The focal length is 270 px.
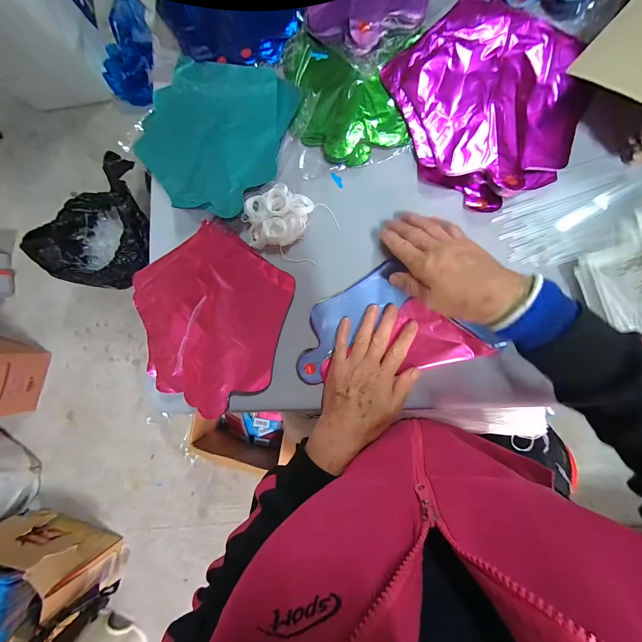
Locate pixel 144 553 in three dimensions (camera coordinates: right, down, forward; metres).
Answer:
(-0.716, 0.946, 1.098)

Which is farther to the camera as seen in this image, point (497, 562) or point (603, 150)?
point (603, 150)

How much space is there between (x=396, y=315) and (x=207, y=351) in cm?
26.6

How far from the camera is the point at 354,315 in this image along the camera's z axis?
370 mm

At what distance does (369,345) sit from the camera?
0.348 m

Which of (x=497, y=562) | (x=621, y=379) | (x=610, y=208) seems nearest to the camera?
(x=497, y=562)

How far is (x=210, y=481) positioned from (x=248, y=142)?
122.3 cm

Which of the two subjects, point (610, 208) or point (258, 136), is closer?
point (610, 208)

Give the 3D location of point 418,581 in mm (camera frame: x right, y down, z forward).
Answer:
(56, 151, 156)

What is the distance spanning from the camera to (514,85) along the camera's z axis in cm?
35.2

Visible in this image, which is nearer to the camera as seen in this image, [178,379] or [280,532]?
[280,532]

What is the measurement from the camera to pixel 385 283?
36.1 cm

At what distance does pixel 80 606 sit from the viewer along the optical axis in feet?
3.091

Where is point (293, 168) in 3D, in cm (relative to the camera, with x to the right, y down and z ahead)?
(-4.0, -22.0, 39.1)

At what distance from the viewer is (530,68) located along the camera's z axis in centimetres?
35.1

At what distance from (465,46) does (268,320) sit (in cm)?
45.2

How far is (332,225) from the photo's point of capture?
38.6 cm

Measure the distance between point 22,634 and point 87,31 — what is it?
2298 millimetres

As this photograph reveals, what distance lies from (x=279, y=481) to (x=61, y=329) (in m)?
1.542

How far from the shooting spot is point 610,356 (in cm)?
21.8

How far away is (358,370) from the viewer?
0.339 meters

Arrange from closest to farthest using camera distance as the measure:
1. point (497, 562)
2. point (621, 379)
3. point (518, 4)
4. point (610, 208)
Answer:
point (497, 562), point (621, 379), point (610, 208), point (518, 4)

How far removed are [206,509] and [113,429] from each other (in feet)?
1.806
